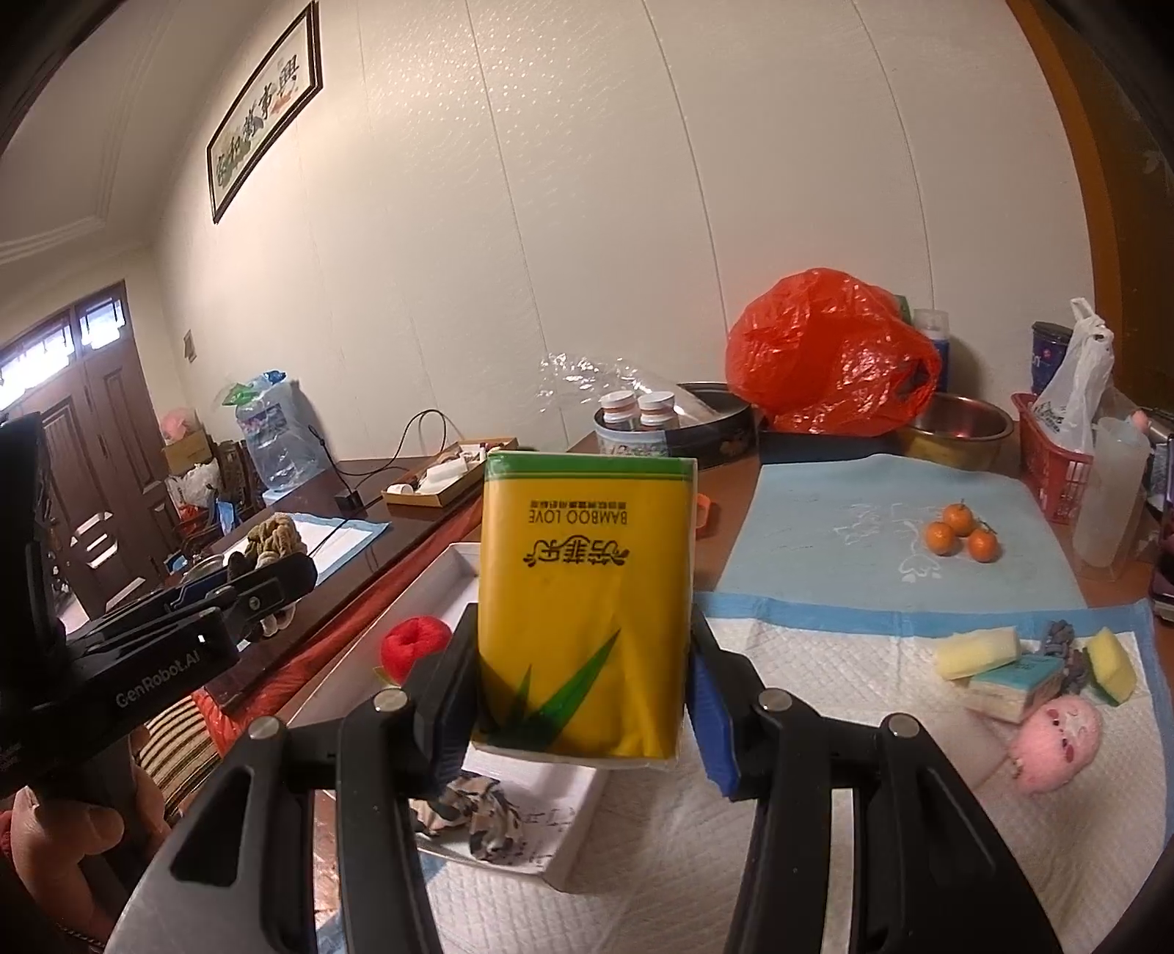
1. Which is nearer to us in this shot, the yellow tissue pack at pixel 585,597 or the white tray at pixel 556,796?
It's the yellow tissue pack.
2. I'd like to know the width of the yellow tissue pack at pixel 585,597.
Close to 1.9 inches.
